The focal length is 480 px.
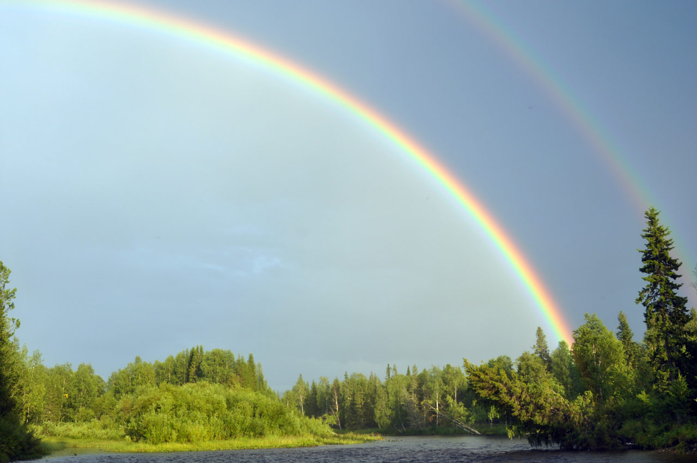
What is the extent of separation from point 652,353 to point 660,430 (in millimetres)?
10748

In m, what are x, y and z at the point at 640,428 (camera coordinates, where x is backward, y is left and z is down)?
(-58.41, -35.89, 24.25)

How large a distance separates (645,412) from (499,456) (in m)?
19.6

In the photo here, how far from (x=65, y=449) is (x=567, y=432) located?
246 ft

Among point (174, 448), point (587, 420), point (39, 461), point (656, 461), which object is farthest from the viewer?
point (174, 448)

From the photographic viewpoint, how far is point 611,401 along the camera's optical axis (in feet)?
202

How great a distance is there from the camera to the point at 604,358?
77188 millimetres

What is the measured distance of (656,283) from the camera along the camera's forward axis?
55938 mm

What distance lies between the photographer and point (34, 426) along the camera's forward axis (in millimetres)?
71500

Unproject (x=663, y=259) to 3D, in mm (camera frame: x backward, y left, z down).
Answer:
(-56500, -37442, 3333)

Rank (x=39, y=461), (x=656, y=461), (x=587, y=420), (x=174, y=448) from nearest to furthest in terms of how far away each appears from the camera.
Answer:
(x=656, y=461) < (x=39, y=461) < (x=587, y=420) < (x=174, y=448)

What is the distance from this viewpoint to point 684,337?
5262 cm

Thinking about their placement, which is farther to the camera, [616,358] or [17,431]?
[616,358]

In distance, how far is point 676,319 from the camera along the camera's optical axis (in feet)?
181

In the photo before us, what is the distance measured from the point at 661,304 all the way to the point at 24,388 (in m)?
80.9

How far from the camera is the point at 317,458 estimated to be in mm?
59969

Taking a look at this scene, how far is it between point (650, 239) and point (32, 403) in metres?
83.4

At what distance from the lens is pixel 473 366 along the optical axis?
58.8 m

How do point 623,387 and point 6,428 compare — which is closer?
point 6,428

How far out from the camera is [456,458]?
190ft

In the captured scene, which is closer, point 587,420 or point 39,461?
point 39,461

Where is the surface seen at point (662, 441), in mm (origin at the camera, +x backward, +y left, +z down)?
(-53375, -35310, 23570)

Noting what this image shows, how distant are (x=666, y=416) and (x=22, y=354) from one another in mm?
82585
